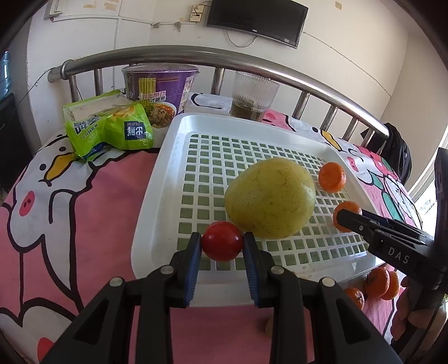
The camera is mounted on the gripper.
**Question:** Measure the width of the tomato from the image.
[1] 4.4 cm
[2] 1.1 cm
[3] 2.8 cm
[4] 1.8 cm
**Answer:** 3

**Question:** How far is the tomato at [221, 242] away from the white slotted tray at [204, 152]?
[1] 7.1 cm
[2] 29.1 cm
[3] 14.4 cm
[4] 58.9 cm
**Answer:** 3

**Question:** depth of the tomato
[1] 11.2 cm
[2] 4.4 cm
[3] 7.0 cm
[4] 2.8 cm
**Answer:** 1

